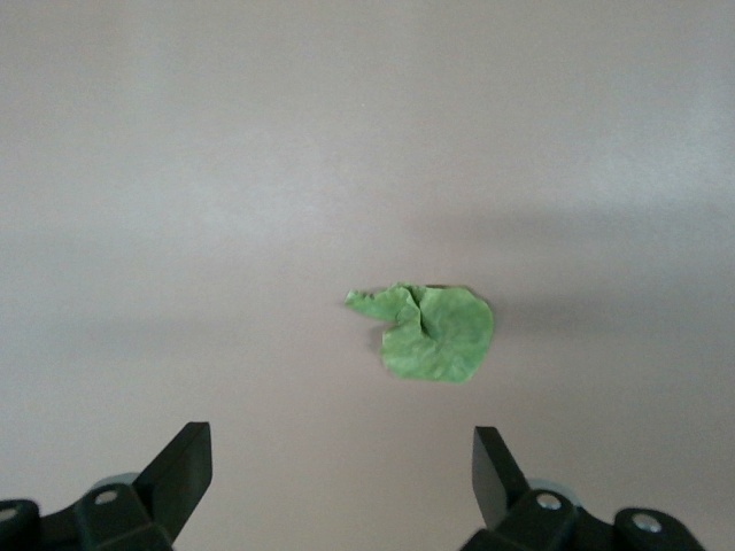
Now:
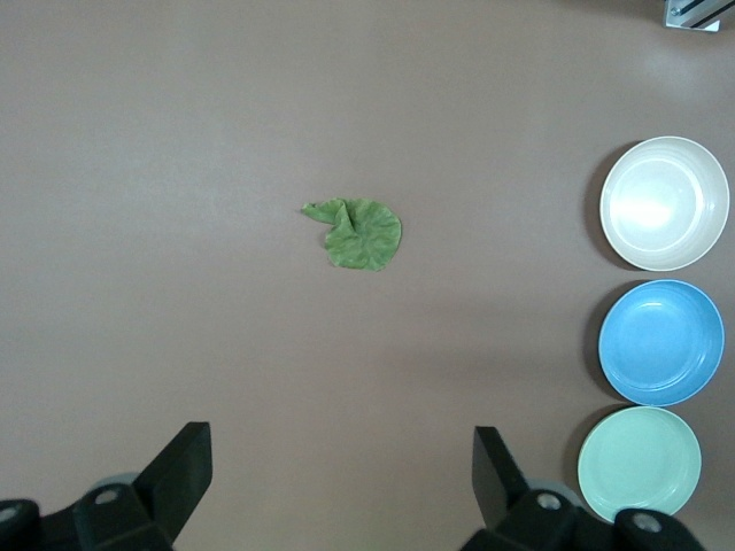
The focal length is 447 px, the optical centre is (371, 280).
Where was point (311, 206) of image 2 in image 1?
[359, 297]
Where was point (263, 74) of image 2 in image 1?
[270, 104]
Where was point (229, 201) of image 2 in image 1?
[238, 296]
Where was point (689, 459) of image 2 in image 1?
out of view
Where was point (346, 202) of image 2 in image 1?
[412, 291]
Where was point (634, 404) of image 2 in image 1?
out of view
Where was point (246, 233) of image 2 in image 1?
[266, 340]
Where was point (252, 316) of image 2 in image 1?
[285, 451]
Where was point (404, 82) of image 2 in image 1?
[490, 91]
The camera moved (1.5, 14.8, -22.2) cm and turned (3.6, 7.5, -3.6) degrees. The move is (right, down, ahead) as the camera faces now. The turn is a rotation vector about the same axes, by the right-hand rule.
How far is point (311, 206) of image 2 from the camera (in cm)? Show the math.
Same point in image 1: (359, 297)
Lens distortion: small
Corrected for the turn = (359, 297) rotated by (-3.6, -7.5, 3.6) degrees = (298, 323)
Shift in y = 323 - 206 = 117 px
Pixels from centre = 323 - 280 = 43 px
Depth = (focal length * move down - pixels from centre * move ahead) / shift = (447 * 14.8 - 43 * (-22.2)) / 117 = (6615.6 - (-954.6)) / 117 = 7570.2 / 117 = 64.7 cm
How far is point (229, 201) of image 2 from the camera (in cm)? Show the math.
Same point in image 1: (238, 296)
Lens distortion: small
Corrected for the turn = (238, 296) rotated by (-3.6, -7.5, 3.6) degrees = (169, 315)
Shift in y = 315 - 201 = 114 px
Pixels from centre = 315 - 280 = 35 px
Depth = (focal length * move down - pixels from centre * move ahead) / shift = (447 * 14.8 - 35 * (-22.2)) / 114 = (6615.6 - (-777)) / 114 = 7392.6 / 114 = 64.8 cm
